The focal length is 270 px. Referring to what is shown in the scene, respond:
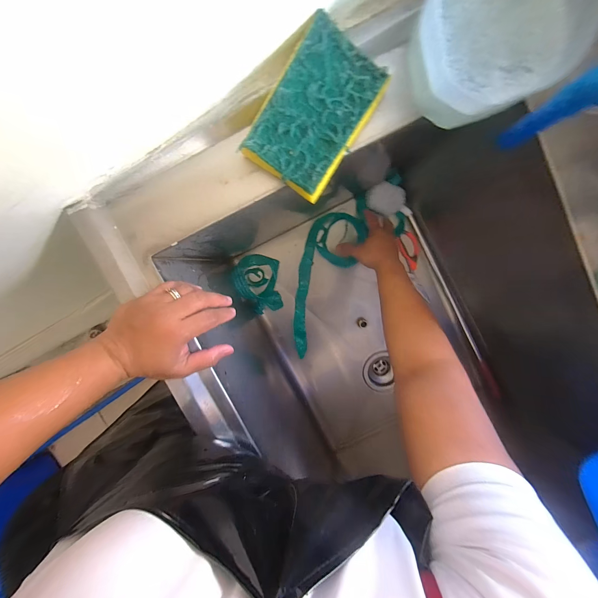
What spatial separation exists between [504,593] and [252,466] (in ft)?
0.83

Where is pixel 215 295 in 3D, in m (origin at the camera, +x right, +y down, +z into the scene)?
(-0.101, -0.005, 0.329)

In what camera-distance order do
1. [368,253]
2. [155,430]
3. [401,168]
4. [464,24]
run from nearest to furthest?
[464,24] < [155,430] < [368,253] < [401,168]

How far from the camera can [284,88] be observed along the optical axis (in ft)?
0.88

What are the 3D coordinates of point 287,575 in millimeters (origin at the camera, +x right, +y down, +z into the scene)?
(-7, 169, 167)

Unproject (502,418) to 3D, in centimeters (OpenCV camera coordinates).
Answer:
(53.2, 31.3, 71.5)

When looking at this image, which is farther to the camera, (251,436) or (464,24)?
(251,436)

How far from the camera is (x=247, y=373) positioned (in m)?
0.64

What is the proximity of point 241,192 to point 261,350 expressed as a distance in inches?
18.21

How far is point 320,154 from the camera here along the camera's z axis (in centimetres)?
28.5

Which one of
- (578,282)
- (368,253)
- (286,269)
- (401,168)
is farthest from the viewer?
(286,269)

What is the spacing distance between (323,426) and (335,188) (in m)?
0.63

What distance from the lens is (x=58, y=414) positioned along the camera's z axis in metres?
0.24

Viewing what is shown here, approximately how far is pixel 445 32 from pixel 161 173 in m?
0.32

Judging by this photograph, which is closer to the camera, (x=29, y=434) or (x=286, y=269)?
(x=29, y=434)

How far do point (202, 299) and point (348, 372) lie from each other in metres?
0.54

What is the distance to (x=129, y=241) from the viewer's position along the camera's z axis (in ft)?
1.04

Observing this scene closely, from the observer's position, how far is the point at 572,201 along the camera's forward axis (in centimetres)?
31.8

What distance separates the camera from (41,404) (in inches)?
9.11

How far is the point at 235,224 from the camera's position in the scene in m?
0.64

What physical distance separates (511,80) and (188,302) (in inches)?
15.37

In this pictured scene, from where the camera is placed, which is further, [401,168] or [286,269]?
[286,269]

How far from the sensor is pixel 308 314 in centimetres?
76.1
